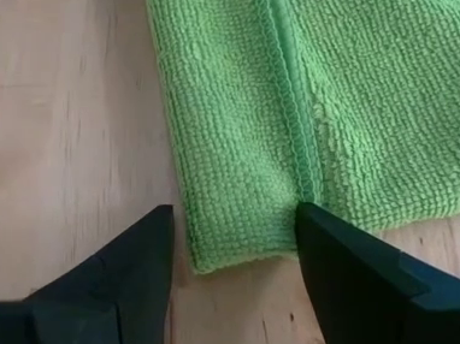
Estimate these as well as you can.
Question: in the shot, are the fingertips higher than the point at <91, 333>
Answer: Yes

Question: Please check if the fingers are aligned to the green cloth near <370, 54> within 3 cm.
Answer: No

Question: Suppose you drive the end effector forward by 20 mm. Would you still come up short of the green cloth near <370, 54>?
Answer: Yes

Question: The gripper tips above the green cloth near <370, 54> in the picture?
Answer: No

